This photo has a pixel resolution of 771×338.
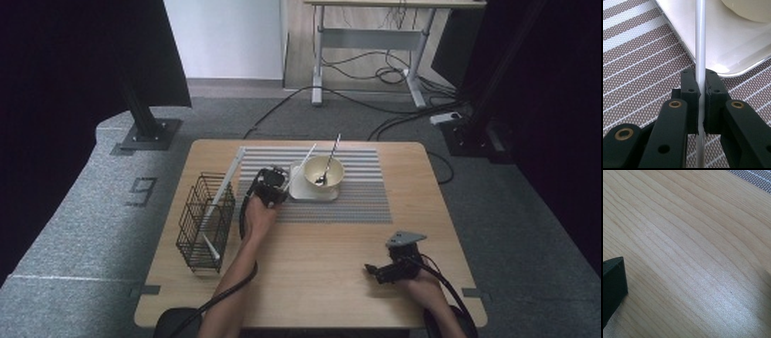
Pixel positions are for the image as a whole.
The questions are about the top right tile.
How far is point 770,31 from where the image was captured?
0.148 meters

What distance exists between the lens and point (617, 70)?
133 mm

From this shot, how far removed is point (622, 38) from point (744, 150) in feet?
0.451

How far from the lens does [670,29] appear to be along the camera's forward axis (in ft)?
0.485

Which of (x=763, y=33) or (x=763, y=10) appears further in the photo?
(x=763, y=33)

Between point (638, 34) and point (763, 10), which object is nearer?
point (763, 10)

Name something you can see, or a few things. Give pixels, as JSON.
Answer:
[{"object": "white square plate", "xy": [707, 45]}]

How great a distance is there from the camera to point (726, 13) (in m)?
0.152

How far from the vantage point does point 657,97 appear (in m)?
0.127

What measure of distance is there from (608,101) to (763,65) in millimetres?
140

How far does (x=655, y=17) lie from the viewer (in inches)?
5.95

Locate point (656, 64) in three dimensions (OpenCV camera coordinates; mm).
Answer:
(-27, -18, 136)

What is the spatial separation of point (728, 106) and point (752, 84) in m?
0.072

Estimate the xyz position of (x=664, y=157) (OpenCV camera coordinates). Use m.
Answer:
(-0.007, 0.023, 0.047)

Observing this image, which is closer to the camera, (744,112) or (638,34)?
(744,112)

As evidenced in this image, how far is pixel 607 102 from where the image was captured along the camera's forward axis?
0.125 meters

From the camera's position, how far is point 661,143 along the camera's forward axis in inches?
2.05

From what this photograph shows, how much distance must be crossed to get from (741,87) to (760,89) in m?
0.017
